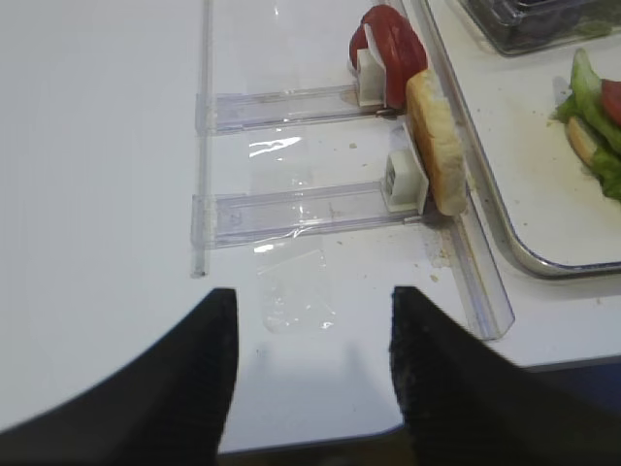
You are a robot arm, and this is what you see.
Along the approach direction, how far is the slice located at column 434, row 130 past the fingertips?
0.149 m
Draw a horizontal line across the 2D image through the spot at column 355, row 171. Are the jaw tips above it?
no
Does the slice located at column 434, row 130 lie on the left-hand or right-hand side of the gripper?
right
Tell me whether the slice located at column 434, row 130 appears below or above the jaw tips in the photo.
above
